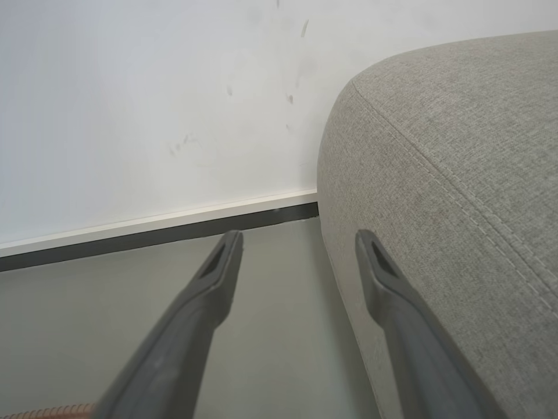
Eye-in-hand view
extra depth of the white wall at x=111, y=87 over the big grey sofa at x=518, y=174 = 30cm
the spot at pixel x=295, y=273 camera distance = 49cm
Euclidean distance the big grey sofa at x=518, y=174 to the spot at pixel x=325, y=373 = 34cm
the spot at pixel x=256, y=213 farther than the spot at pixel x=96, y=28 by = 18cm
extra camera distance the spot at pixel x=325, y=373 compared to the spot at pixel x=365, y=98 = 12cm
the spot at pixel x=472, y=199 depth value = 13cm
distance camera to the spot at pixel x=396, y=180 = 18cm
